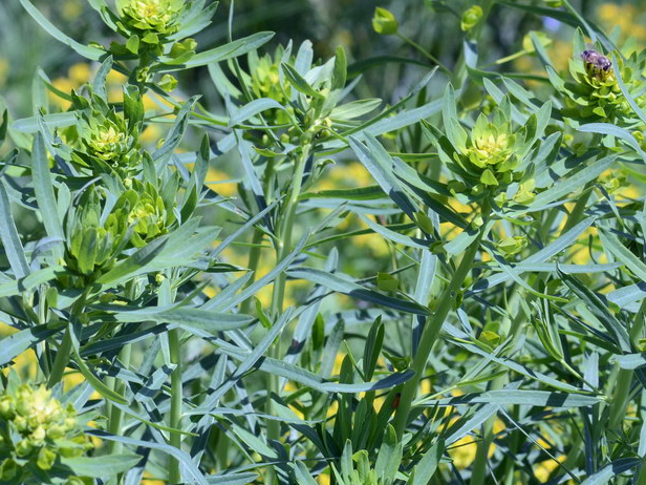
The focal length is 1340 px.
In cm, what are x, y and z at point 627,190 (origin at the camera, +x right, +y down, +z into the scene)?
(49, -8, 213)

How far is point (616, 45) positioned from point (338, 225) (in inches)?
13.1

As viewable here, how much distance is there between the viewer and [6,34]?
4276 millimetres

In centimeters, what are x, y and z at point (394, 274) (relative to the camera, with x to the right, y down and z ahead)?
(7, 3, 138)

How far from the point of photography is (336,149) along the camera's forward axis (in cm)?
130

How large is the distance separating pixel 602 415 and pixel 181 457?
0.47m

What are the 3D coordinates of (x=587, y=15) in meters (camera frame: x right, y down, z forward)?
(0.91, -0.78, 4.60)

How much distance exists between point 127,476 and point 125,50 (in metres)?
0.41

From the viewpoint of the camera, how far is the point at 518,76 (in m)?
1.30

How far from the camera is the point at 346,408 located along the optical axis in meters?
1.22

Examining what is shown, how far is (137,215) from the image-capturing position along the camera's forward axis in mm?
1104

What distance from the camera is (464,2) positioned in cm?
421

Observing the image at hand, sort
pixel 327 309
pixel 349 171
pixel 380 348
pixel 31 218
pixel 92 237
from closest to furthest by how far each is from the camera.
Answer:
1. pixel 92 237
2. pixel 380 348
3. pixel 327 309
4. pixel 31 218
5. pixel 349 171

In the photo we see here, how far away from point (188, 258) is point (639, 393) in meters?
0.57

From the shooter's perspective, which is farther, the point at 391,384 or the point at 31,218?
the point at 31,218

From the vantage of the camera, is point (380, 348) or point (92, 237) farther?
point (380, 348)

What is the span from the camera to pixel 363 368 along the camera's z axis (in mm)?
1283

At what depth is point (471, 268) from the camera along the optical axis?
123 cm

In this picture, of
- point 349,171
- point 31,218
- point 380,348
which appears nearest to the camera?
point 380,348

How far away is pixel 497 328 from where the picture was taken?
136 centimetres

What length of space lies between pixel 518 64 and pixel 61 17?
162 centimetres

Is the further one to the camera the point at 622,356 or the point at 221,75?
the point at 221,75

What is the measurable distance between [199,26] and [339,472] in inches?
17.5
